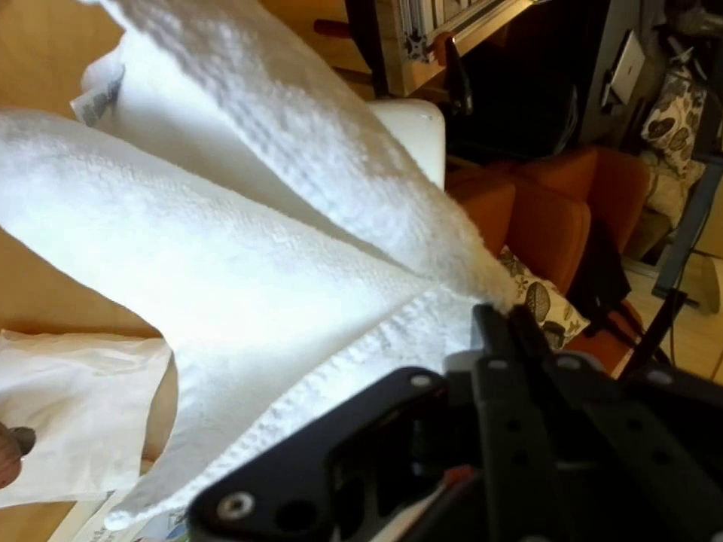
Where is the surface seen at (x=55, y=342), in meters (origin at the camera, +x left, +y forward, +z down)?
(0.246, 0.469, 0.058)

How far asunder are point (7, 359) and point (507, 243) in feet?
5.807

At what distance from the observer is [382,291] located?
0.172 meters

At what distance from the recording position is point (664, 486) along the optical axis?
0.078 m

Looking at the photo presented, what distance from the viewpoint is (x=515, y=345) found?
0.138 m

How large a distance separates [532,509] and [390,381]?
1.95 inches

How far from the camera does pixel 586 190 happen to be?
253.6 centimetres

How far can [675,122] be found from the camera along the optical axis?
10.742ft

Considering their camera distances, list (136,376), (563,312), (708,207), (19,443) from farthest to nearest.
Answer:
(563,312) > (708,207) > (136,376) > (19,443)

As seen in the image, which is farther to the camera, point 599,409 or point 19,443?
point 19,443

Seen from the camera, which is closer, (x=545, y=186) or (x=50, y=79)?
(x=50, y=79)

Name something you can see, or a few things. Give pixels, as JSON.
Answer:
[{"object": "cloth", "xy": [235, 271]}]

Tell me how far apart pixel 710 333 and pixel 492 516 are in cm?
365.7

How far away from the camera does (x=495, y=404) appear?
4.04 inches

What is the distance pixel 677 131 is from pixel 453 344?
148.89 inches

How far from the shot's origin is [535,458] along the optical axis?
0.087 m

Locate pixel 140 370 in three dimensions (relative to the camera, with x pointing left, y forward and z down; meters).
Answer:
(0.208, 0.542, 0.095)

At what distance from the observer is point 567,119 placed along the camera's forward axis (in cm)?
210.8
